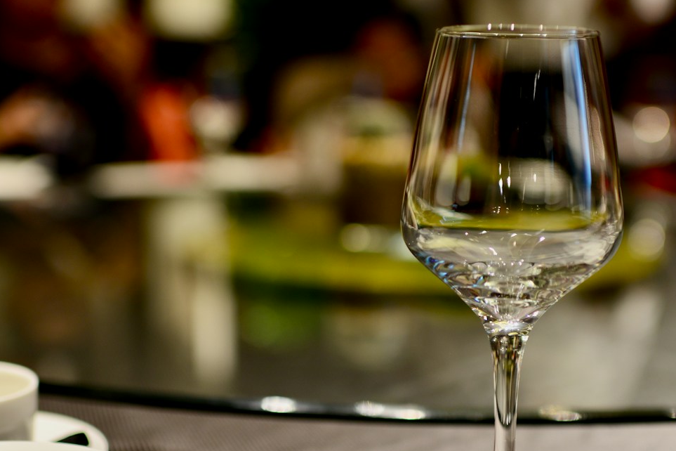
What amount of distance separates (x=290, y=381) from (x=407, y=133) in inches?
52.9

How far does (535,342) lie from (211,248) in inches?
28.9

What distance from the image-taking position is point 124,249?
73.2 inches

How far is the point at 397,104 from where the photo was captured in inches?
178

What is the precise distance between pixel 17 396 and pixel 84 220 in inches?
59.4

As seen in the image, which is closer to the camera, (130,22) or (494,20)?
(494,20)

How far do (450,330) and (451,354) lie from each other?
163mm

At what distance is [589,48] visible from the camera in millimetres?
576

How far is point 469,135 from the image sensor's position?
581 millimetres

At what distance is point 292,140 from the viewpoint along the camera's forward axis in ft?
13.2

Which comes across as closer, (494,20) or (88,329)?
(88,329)

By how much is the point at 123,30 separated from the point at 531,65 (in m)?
4.60

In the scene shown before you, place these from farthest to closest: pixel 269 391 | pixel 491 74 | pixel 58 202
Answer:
pixel 58 202 > pixel 269 391 > pixel 491 74

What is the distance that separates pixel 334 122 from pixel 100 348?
139cm

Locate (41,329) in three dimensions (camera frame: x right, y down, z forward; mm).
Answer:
(-371, 131, 1251)

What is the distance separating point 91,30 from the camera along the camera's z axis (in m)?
4.95

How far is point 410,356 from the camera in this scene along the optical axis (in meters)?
1.23

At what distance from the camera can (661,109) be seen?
2545 millimetres

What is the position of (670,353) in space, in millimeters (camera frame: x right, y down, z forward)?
(413, 159, 1227)

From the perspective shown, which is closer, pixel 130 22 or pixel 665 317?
pixel 665 317

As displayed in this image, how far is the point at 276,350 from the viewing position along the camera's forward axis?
3.98 feet

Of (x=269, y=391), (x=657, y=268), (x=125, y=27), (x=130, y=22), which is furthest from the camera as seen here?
(x=130, y=22)

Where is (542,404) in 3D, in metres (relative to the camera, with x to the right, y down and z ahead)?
(0.20, 0.18, 0.99)
